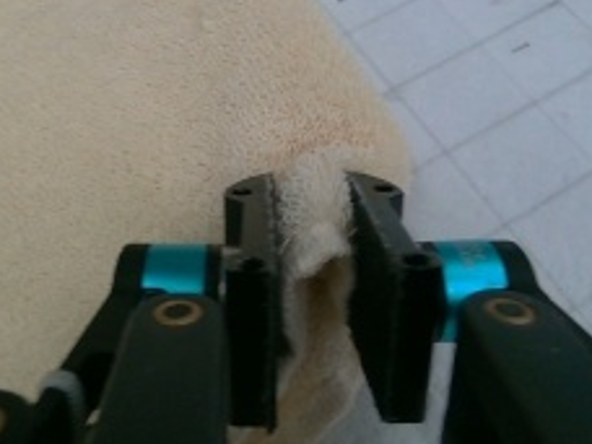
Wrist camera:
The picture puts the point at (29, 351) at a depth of 9.0 cm.
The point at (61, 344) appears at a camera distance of 9.0 cm.
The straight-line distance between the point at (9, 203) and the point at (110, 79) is 3.3 cm.
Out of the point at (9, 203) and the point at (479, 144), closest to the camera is the point at (9, 203).
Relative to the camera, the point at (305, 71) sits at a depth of 11.0 cm.
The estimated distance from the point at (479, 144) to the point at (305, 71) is 4.1 cm.
